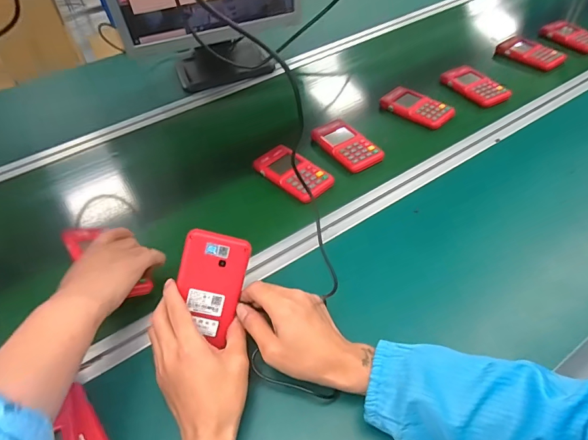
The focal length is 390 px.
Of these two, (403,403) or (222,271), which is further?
(222,271)

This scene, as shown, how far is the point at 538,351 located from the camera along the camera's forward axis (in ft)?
1.809

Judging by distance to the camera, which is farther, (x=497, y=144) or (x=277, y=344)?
(x=497, y=144)

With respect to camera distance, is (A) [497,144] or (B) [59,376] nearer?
(B) [59,376]

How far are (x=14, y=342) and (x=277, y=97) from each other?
0.636 meters

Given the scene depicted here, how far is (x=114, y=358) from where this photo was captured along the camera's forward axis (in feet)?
1.564

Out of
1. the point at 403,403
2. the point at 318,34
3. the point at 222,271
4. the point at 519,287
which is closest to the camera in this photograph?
the point at 403,403

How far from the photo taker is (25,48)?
1341mm

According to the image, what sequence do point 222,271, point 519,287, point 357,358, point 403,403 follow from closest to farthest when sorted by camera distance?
point 403,403 → point 357,358 → point 222,271 → point 519,287

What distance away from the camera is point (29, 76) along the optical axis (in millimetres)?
1355

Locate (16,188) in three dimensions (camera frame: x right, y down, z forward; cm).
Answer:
(-53.4, -5.7, 76.6)

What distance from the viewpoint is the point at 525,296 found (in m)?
0.570

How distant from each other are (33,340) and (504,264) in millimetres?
614

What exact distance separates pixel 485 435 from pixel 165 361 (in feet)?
0.986

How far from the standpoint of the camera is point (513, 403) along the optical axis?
326 millimetres

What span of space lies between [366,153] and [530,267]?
1.003 feet

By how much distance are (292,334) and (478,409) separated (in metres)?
0.181

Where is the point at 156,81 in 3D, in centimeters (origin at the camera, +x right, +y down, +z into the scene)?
(-29.6, -29.6, 86.7)

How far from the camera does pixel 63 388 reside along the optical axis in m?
0.310

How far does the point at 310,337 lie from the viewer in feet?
1.225

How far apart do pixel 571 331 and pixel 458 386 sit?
292 mm

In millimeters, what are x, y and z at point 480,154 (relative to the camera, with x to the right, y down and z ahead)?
(314, -108, 648)

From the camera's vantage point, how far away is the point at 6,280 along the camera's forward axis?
78.3 centimetres
